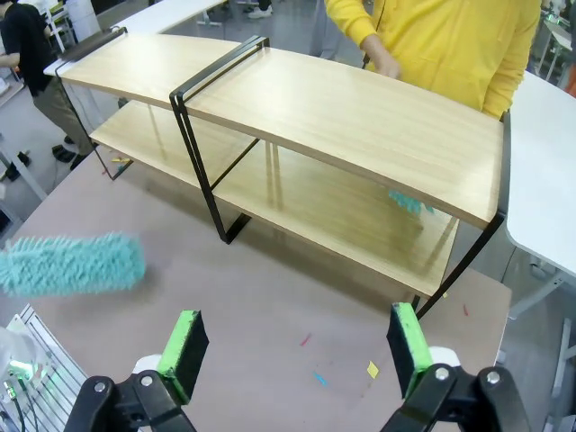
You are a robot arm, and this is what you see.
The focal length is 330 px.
Which is the more distant of the teal fluffy duster @ column 71, row 265 and the shelves @ column 342, row 109?
=> The teal fluffy duster
Report the point-to-point distance between the teal fluffy duster @ column 71, row 265 and the spot at pixel column 409, row 345. Report lengths in centimetres.
=> 55.7 centimeters
I'd like the distance from the camera to the spot at pixel column 418, row 254. Report lengths in centimetres.
=> 45.7 centimeters
From this vantage point, how far off is the spot at pixel column 168, row 174 in centimetres?
=> 58.1 centimeters
